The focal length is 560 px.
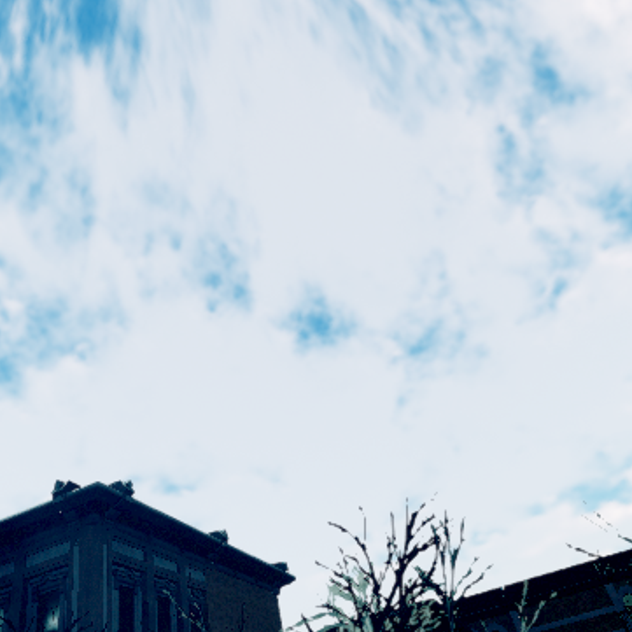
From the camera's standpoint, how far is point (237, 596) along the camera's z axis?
17.8 metres

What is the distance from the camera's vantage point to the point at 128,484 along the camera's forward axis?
531 inches

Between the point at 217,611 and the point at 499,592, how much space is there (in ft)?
45.1

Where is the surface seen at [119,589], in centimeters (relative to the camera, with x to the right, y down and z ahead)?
(-478, 681, 1282)

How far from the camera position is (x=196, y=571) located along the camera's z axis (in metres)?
16.1

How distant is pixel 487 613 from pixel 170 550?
51.0 ft

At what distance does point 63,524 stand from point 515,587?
64.2 ft

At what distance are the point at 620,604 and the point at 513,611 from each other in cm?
414

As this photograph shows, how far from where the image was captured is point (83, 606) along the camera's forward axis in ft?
37.8

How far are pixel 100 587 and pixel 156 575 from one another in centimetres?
242

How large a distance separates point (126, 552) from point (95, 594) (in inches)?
66.8

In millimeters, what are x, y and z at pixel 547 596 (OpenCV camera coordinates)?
(9810, 12303, 22978)

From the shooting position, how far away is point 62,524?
42.4 ft

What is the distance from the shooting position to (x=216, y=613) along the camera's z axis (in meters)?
16.1

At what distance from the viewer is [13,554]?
13.0 m

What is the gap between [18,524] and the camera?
1289 centimetres

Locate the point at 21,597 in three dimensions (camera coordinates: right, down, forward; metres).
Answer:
(-6.85, 6.73, 12.20)

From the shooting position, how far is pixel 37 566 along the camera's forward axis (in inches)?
493
